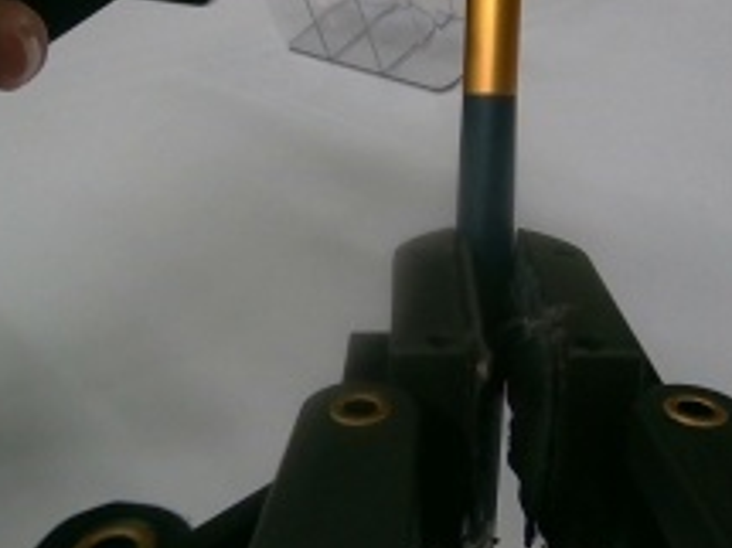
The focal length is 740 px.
Input: dist the brush near (x=495, y=8) to the surface at (x=457, y=314)?
Output: Just about 3.4 centimetres.
Input: Checking: how far is the brush near (x=495, y=8) from my camera right now?
Output: Depth: 8.0 centimetres.
Input: So how far away from us is the surface at (x=457, y=314) in this picture?
Output: Estimated at 7.5 centimetres.
Input: From this vantage point, how far off is the surface at (x=107, y=239)?
Output: Approximately 36.4 centimetres.
Input: Do you think the surface at (x=195, y=304) or the surface at (x=410, y=464) is closer to the camera?
Output: That would be the surface at (x=410, y=464).
Input: please estimate depth for the surface at (x=427, y=18)
Output: 36.0 centimetres or so.
Input: Could you check which is nearer to the camera, the surface at (x=621, y=284) or the surface at (x=284, y=185)?
Output: The surface at (x=621, y=284) is the nearer one.
